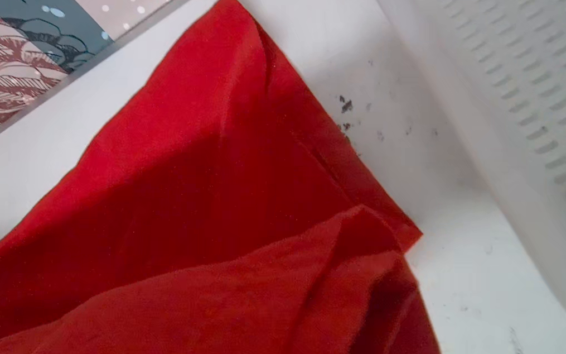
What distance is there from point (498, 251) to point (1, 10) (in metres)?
0.534

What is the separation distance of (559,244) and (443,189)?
0.210ft

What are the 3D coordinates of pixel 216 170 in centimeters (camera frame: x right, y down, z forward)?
(-5.9, -0.4, 32.1)

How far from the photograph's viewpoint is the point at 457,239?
0.261 meters

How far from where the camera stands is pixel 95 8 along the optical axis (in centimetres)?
44.2

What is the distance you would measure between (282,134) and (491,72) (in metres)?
0.137

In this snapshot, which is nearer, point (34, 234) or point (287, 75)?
point (287, 75)

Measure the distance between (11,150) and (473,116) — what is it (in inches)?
20.92

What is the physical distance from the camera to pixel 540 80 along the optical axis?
0.905 ft

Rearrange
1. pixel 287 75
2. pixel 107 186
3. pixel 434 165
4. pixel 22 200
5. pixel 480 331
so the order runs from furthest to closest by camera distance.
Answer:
pixel 22 200 > pixel 107 186 > pixel 287 75 > pixel 434 165 > pixel 480 331

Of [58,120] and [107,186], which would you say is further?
[58,120]

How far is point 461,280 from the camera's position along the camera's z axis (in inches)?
9.96

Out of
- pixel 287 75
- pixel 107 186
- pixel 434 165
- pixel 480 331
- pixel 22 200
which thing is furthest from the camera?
pixel 22 200

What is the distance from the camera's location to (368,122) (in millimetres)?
306

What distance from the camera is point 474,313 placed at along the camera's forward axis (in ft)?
0.803

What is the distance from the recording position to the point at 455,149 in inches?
10.98

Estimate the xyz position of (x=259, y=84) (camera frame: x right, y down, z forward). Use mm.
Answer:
(-23, -70, 329)

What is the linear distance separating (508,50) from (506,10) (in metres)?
0.027

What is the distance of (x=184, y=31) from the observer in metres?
0.408

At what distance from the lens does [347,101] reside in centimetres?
31.7

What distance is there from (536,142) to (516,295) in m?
0.086

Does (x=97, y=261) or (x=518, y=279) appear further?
(x=97, y=261)

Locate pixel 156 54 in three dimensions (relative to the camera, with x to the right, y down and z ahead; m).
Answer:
(-0.142, -0.124, 0.413)
